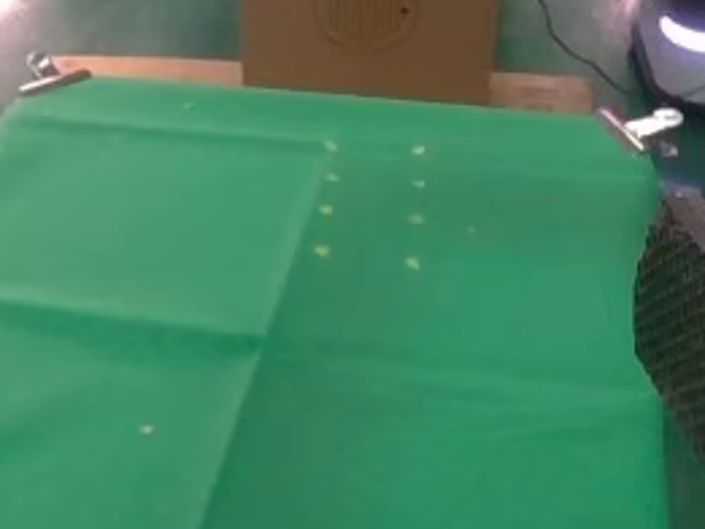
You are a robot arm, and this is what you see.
Estimate, in the real 3D scene, the distance from pixel x=393, y=55 to pixel x=309, y=66. In m, please.

0.15 meters.

Estimate, in the real 3D scene, the distance from pixel x=301, y=25 to pixel x=58, y=519. In m, please.

1.44 meters.

How far into the scene is pixel x=301, y=25, counting from the camera (m)?

2.02 meters.

Tell me how far into the scene pixel x=58, y=519 sits, measured from the camera. In m, please.

0.70 meters.

Which one is closer to the lens, pixel x=309, y=66 or pixel x=144, y=500, in this image?

Pixel x=144, y=500.

Compute the depth of pixel x=393, y=55 in camera coordinates. In m, please.

2.06 meters.

